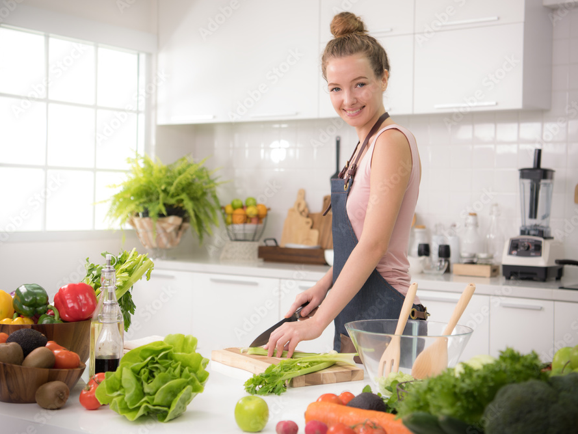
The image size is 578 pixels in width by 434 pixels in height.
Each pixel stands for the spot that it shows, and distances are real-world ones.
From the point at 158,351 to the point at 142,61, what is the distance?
3108mm

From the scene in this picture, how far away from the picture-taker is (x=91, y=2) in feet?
11.5

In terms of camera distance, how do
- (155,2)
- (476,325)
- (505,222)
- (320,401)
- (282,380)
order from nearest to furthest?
(320,401), (282,380), (476,325), (505,222), (155,2)

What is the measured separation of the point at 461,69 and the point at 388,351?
212 centimetres

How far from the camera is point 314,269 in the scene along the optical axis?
10.4ft

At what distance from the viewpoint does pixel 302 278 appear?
3027mm

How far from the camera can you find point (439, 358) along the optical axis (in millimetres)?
1052

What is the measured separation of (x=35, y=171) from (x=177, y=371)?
2570 millimetres

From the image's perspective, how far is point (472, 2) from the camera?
2.82m

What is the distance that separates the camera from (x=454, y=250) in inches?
122

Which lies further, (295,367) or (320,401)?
(295,367)

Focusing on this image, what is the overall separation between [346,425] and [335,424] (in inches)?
1.0

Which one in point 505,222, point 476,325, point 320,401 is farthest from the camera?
point 505,222

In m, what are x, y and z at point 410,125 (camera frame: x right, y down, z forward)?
(0.67, -0.50, 3.35)

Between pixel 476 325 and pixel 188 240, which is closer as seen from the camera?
pixel 476 325

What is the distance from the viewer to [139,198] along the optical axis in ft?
11.3

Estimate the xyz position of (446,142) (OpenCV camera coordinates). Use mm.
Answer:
(847, -401, 3245)

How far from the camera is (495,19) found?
2749 millimetres

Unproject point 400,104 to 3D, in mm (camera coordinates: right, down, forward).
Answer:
(554, -561, 3023)

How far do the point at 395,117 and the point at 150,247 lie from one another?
62.7 inches

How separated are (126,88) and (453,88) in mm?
2017

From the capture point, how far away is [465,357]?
272cm

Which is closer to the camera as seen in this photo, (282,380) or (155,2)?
(282,380)
